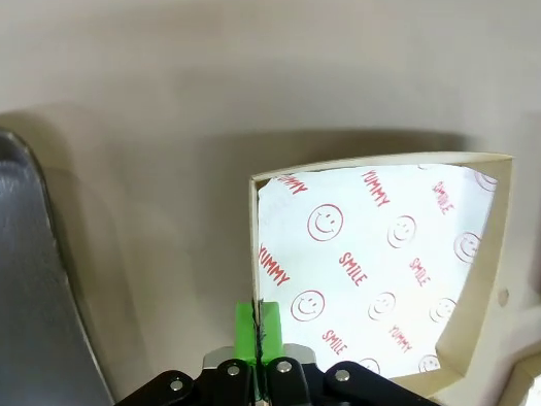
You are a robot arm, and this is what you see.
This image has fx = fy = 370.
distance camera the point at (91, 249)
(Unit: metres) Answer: 0.182m
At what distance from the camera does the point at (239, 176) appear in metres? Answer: 0.178m
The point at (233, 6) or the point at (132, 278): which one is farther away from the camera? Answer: the point at (132, 278)
